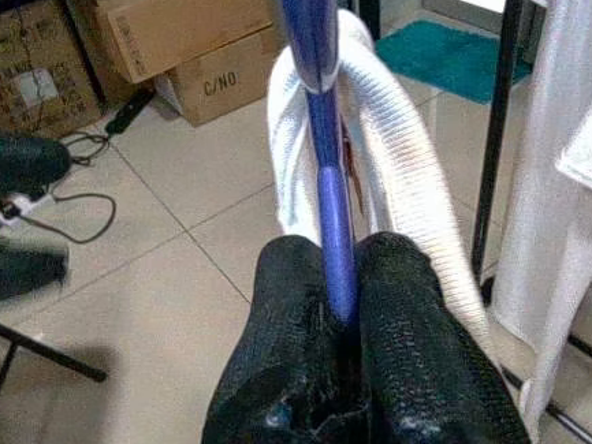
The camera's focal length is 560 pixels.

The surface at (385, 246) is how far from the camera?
~87 mm
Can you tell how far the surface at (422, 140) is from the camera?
~112 mm
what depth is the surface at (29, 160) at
~207 mm
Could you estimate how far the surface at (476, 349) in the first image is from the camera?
~66 mm
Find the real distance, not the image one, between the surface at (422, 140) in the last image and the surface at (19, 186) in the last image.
~163 mm
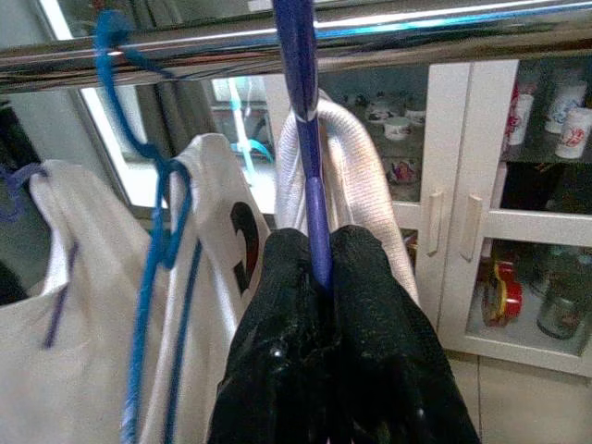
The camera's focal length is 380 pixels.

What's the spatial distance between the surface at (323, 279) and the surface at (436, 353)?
~25 mm
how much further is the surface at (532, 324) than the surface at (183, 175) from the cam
~676 mm
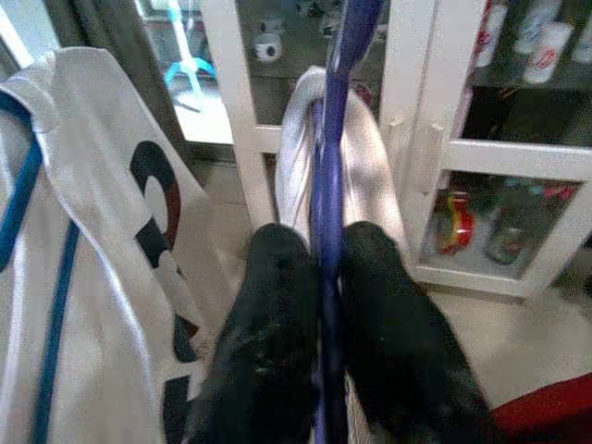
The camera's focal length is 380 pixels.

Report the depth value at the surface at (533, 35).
~607 mm
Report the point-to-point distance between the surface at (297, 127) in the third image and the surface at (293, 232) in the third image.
~57 mm
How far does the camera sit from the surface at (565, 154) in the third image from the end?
~515 mm
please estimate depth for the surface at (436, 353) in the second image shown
~62 mm
